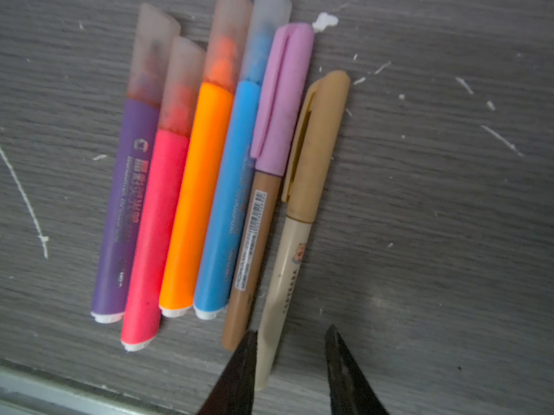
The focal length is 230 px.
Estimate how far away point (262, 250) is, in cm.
10.5
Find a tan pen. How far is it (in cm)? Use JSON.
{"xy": [320, 118], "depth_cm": 9.3}
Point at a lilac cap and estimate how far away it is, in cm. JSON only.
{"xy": [285, 74], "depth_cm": 9.3}
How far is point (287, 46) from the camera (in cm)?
9.1
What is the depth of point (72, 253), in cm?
12.4
